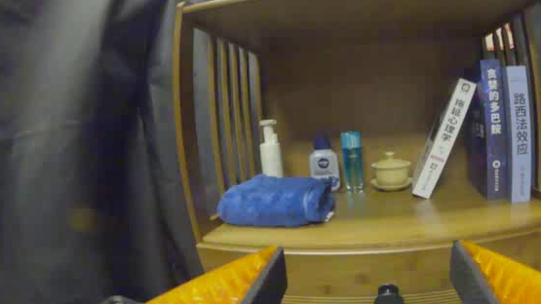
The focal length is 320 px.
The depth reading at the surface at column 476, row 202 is 45.6 centimetres.
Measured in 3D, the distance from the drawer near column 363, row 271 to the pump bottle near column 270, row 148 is 36.4 centimetres.
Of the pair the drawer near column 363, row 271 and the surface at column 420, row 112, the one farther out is the surface at column 420, row 112.
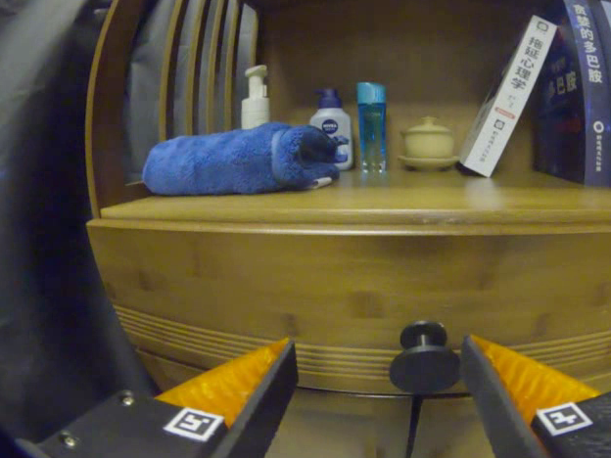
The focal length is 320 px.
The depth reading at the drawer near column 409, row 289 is 16.8 centimetres.
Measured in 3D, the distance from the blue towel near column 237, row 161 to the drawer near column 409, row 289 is 17.1 centimetres.
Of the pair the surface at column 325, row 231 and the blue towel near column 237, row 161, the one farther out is the blue towel near column 237, row 161.
